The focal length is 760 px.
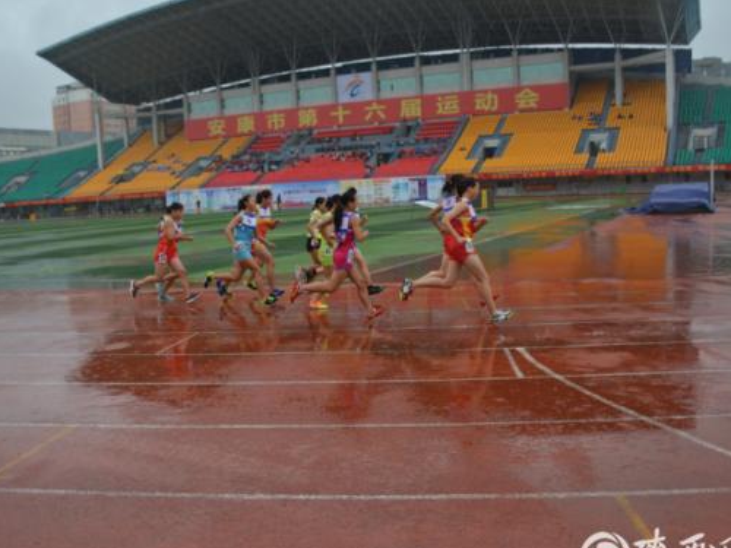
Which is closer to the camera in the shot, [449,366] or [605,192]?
[449,366]

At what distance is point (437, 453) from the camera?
16.4 feet

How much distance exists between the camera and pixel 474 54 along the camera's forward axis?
61.4 m

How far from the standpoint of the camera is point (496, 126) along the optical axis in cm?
5709

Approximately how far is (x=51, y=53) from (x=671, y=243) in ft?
188

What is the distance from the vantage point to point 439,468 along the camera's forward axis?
15.5 feet

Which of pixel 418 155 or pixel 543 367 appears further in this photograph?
pixel 418 155

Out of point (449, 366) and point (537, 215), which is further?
point (537, 215)

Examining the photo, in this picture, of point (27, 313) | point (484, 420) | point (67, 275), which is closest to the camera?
point (484, 420)

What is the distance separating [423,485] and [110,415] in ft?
9.86

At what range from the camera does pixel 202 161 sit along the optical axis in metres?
64.5

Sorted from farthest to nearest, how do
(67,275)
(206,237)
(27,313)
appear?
(206,237) > (67,275) > (27,313)

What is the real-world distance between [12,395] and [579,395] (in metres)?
5.12

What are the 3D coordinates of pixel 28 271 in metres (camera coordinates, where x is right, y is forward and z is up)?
(-8.86, 19.79, 0.08)

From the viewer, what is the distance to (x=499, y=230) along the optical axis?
2517cm

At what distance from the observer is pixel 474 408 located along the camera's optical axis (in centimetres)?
598

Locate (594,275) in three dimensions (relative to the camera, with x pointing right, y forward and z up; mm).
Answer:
(4070, 13574, -28)

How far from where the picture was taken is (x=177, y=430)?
18.8ft

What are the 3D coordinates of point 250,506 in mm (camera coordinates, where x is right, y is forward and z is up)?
(-655, 4296, -1326)

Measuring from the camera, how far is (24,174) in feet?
245

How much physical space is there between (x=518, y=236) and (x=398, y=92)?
4119 centimetres

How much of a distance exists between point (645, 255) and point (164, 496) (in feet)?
45.7

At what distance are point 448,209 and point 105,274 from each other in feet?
35.4
